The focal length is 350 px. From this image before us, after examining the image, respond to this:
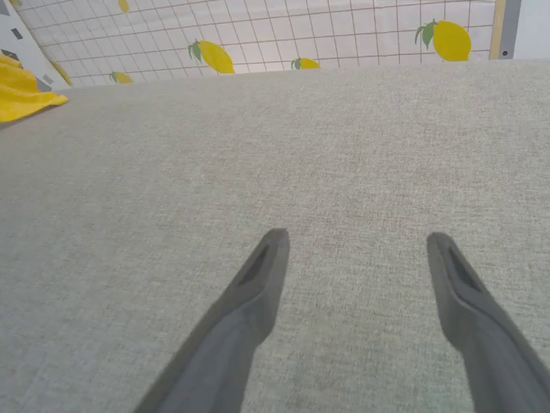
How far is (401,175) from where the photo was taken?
18.5 centimetres

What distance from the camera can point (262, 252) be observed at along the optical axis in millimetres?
96

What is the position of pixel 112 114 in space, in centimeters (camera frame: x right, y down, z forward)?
(-14.8, -8.5, 35.8)

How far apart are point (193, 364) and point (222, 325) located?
0.033 feet

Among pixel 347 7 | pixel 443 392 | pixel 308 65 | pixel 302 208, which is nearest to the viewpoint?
pixel 443 392

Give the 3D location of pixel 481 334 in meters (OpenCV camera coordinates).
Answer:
(0.042, 0.027, 0.066)

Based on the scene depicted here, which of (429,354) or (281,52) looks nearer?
(429,354)

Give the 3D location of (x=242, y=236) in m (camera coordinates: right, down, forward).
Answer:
(-0.016, 0.015, 0.184)

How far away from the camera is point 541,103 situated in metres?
0.20

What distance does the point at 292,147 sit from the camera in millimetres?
233

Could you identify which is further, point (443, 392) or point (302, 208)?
point (302, 208)

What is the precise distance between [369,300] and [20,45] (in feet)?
4.66

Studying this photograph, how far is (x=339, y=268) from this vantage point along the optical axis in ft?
0.50

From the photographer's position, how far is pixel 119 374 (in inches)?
5.93

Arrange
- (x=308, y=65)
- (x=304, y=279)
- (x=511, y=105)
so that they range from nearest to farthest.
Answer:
(x=304, y=279), (x=511, y=105), (x=308, y=65)

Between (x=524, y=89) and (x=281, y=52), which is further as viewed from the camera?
(x=281, y=52)

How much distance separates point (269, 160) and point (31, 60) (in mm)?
1297

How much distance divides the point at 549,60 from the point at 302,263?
0.28 m

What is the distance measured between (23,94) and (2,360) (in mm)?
330

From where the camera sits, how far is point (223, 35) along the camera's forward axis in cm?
91.0

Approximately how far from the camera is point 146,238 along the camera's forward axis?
0.666ft

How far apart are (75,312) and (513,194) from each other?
0.22 metres

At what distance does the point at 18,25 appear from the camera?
1131mm
